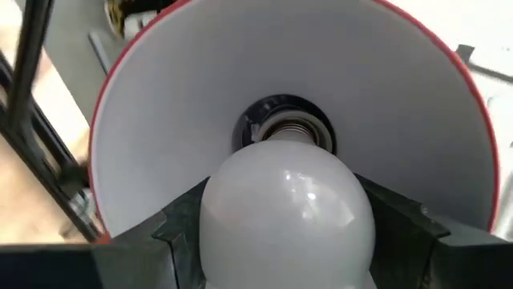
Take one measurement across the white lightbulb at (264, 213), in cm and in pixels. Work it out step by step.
Actual size ≈ 5.3 cm
Edge pixels: (200, 213), (371, 213)
Size in pixels = 371 - 200 = 171 px
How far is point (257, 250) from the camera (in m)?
0.071
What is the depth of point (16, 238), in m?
0.389
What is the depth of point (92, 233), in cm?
48.7
